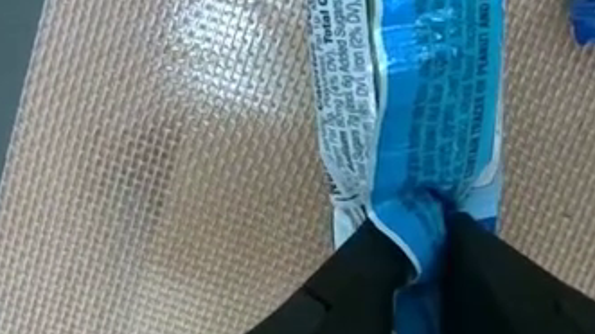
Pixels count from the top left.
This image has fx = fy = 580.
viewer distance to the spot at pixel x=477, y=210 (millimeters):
101
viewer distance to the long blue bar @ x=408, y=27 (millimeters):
87
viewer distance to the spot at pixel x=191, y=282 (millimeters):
131
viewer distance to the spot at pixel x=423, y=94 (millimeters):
91
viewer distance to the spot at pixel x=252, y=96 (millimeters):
120
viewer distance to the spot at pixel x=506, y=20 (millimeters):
108
